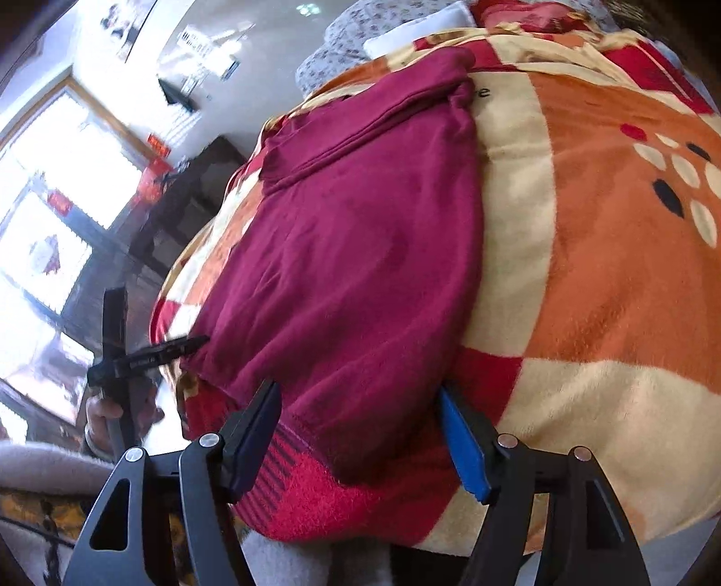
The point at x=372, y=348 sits 14.3 centimeters from the camera.
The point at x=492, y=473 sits 6.0 centimeters from the camera.
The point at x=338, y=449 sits 10.4 centimeters from the camera.
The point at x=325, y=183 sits 32.1 centimeters from the camera.
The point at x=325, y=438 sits 10.7 centimeters from the camera.
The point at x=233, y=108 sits 143.1 centimeters from the camera.
